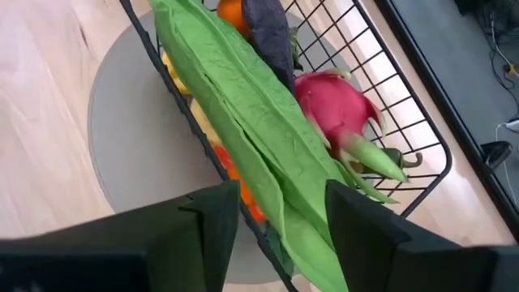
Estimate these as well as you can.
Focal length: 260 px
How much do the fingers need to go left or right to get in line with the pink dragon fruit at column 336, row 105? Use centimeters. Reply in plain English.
Seen from the wrist camera, the pink dragon fruit at column 336, row 105 is offset from the fingertips by 7 centimeters to the right.
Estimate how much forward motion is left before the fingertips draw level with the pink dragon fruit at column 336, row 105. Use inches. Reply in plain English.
Counting only the direction the gripper points, the pink dragon fruit at column 336, row 105 is ahead of the jaw tips by 6 inches.
